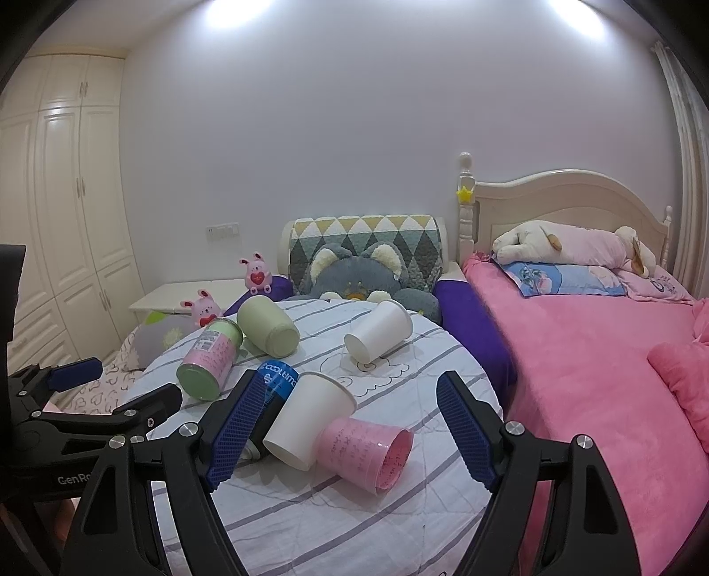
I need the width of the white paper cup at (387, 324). 6.1cm.
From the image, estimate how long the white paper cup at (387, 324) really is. 10.4cm.
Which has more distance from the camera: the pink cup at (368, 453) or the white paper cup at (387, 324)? The white paper cup.
